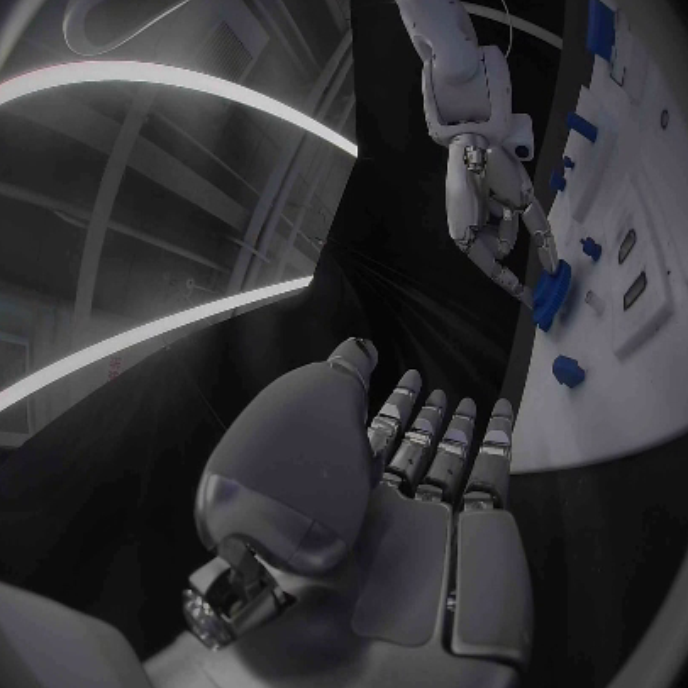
Which object has the greater depth, the surface at x=178, y=463 or the surface at x=370, y=255?
The surface at x=370, y=255
Does the surface at x=283, y=190 lie farther from the camera than the surface at x=155, y=388? Return a boolean.
True
How far apart, point to point, are the surface at x=253, y=212 and the surface at x=283, y=190 in m?
0.46 meters
What depth does the camera see the surface at x=253, y=212 at in m?
2.42 meters
